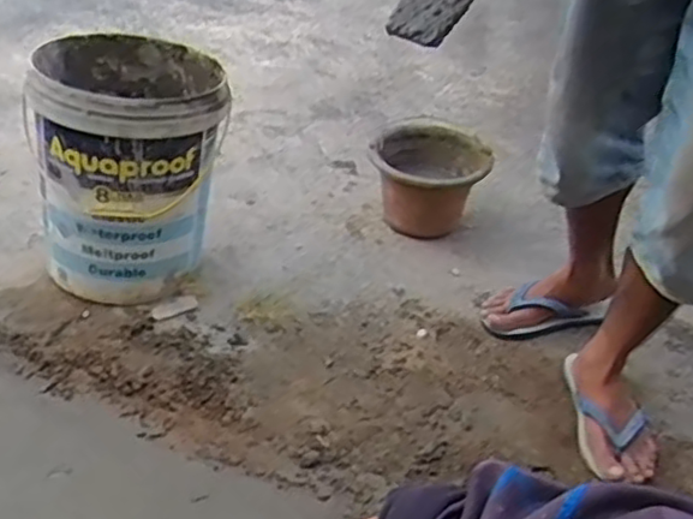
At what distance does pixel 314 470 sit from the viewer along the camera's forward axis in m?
1.12

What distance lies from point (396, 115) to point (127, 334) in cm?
108.0

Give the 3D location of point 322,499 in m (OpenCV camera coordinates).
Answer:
(-0.033, 0.324, 1.087)

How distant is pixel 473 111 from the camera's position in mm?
2213

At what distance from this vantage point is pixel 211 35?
2592 millimetres

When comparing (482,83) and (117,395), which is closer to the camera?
(117,395)

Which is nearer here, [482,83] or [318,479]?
[318,479]

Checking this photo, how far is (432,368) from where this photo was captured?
1.32m

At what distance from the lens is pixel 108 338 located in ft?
4.22

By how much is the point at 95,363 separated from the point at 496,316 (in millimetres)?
688

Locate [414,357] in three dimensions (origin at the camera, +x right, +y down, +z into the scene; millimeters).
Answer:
(114, 163, 1335)

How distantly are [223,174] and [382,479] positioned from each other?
3.068 feet

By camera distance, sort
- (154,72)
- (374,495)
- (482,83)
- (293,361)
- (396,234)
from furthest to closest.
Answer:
(482,83) > (396,234) > (154,72) > (293,361) > (374,495)

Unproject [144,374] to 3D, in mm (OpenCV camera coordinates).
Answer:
(-311, 177, 1231)

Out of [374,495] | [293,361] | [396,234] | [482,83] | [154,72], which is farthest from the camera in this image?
[482,83]

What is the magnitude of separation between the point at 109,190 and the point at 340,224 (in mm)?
588

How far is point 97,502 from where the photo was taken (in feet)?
3.39

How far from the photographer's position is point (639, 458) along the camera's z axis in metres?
1.18

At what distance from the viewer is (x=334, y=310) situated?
4.773 ft

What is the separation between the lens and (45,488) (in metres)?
1.05

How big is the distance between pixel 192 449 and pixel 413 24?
0.65 metres

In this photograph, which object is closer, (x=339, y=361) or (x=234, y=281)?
(x=339, y=361)

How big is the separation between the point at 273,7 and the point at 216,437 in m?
2.06
